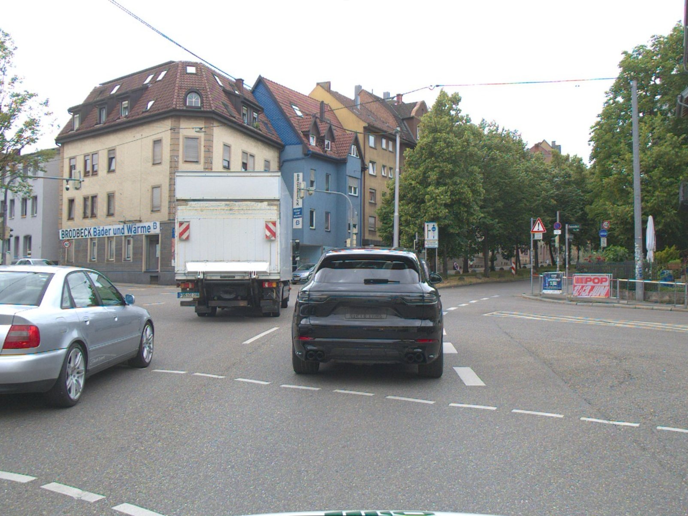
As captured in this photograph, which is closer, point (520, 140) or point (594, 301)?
point (594, 301)

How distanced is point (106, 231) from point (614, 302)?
126 feet

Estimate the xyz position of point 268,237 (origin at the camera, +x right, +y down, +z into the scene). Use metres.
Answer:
(-1.80, -0.47, 16.48)

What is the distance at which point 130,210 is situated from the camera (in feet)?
168

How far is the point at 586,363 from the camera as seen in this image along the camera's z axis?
34.3 ft

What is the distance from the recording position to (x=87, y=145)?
55452 mm

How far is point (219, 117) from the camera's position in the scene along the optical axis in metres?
49.2

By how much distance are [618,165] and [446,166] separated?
1327 centimetres

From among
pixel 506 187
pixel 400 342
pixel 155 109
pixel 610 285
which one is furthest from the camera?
pixel 506 187

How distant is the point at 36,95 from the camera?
93.4 feet

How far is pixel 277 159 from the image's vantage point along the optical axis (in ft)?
194

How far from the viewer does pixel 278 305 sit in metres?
18.2

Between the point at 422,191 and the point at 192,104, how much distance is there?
60.1ft

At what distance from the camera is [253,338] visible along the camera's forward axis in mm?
13274

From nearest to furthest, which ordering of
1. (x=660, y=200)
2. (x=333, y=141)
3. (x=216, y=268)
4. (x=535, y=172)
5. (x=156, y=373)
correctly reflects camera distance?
(x=156, y=373)
(x=216, y=268)
(x=660, y=200)
(x=535, y=172)
(x=333, y=141)

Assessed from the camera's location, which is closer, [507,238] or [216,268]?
[216,268]

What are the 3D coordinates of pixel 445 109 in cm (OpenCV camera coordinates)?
(711, -992, 4855)

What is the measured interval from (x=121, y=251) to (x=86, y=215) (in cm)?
616

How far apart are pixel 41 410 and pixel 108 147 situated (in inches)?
1980

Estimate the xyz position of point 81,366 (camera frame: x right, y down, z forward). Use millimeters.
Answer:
(-2728, 1072, 7207)

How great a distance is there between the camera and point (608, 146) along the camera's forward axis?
50937 mm

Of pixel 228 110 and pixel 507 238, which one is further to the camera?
pixel 507 238

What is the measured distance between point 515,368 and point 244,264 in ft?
26.9
